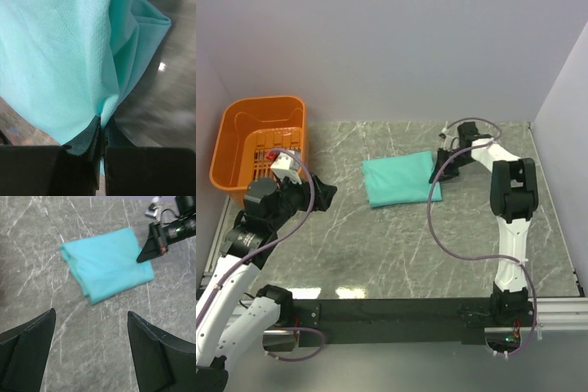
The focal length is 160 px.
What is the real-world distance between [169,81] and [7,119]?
445 millimetres

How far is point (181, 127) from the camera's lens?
11.3cm

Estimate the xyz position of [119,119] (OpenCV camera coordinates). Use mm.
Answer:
(21, 20, 153)

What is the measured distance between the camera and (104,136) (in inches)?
3.60

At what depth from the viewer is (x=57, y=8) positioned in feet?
0.417

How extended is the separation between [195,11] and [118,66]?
0.055 metres

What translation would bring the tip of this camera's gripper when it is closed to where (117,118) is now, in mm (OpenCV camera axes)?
(13, 3, 6)

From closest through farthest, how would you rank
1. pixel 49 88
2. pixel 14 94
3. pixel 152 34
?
pixel 152 34, pixel 49 88, pixel 14 94

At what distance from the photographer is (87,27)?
0.342 ft

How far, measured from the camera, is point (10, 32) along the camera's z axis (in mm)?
196

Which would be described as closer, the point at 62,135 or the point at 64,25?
the point at 64,25

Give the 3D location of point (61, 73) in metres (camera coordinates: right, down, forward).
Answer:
(-0.034, -0.024, 0.156)

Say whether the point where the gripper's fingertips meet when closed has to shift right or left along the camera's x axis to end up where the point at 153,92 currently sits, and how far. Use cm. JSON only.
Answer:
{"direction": "right", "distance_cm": 3.5}

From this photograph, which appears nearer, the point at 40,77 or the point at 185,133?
the point at 185,133

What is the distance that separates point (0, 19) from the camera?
0.657ft

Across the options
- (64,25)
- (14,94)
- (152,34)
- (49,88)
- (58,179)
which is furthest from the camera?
(14,94)

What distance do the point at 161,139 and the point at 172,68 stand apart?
0.061 meters

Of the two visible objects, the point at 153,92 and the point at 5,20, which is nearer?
the point at 153,92

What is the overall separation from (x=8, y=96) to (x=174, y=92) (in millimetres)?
236

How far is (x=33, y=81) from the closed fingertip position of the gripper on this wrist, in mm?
100

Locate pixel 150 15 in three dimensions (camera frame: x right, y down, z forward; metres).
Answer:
(0.032, -0.051, 0.095)

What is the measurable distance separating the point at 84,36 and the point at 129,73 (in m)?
0.041

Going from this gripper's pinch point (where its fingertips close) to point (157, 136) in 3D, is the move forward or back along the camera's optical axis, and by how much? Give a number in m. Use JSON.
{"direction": "back", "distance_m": 0.018}

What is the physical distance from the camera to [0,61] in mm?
235

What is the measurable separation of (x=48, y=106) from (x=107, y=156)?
16.7 cm

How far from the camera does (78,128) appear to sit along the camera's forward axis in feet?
0.553

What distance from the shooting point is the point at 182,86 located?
101 millimetres
